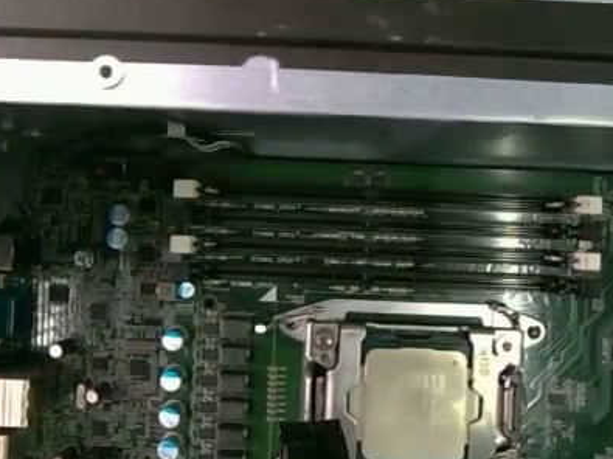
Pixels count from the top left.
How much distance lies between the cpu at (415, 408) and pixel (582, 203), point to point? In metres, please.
The distance is about 0.097m.
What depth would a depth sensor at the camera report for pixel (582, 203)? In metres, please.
Depth: 0.228m.
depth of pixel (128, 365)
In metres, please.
The depth is 0.237m.
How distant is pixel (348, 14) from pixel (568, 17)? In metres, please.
Around 0.033m, point to point.
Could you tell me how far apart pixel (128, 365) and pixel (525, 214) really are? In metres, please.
Straight line: 0.164m.
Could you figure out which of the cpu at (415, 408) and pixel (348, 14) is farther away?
That would be the cpu at (415, 408).
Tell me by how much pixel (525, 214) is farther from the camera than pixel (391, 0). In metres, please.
That's about 0.152m.
